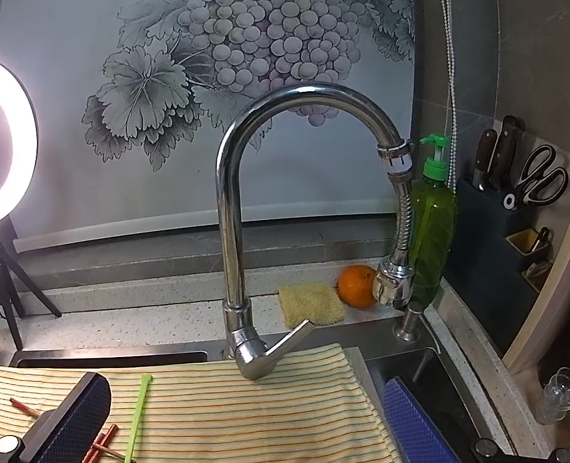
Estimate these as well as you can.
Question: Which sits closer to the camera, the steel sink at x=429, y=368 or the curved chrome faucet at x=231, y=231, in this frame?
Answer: the curved chrome faucet

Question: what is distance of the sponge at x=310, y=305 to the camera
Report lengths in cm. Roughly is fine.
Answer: 48 centimeters

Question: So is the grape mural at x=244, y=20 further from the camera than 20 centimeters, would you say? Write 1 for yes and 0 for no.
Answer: 1

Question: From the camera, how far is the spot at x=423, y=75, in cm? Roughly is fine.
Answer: 49 centimeters

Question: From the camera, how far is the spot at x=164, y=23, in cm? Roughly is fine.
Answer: 38 centimeters

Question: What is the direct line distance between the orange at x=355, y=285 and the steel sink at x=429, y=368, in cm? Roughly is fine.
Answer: 17 centimeters

